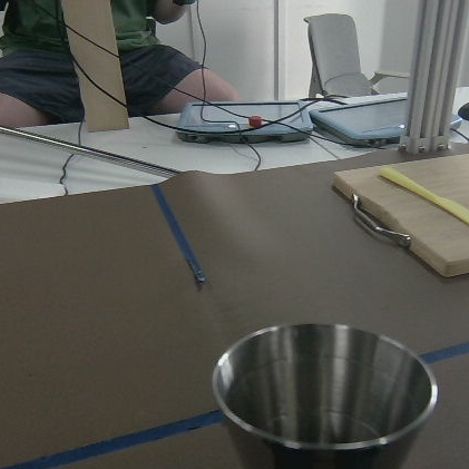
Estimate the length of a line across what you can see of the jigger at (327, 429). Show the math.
True size ≈ 6.3 cm
Endpoints: (227, 429), (418, 429)
Size in pixels = 418 - 227 = 191 px
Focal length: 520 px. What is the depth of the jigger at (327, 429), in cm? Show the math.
Distance = focal length × true size / size in pixels = 520 × 6.3 / 191 = 17.2 cm
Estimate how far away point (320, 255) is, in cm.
51.3
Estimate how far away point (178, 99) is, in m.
1.412
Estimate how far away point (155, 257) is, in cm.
50.8
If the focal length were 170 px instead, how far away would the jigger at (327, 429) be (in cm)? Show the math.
Distance = focal length × true size / size in pixels = 170 × 6.3 / 191 = 5.6 cm
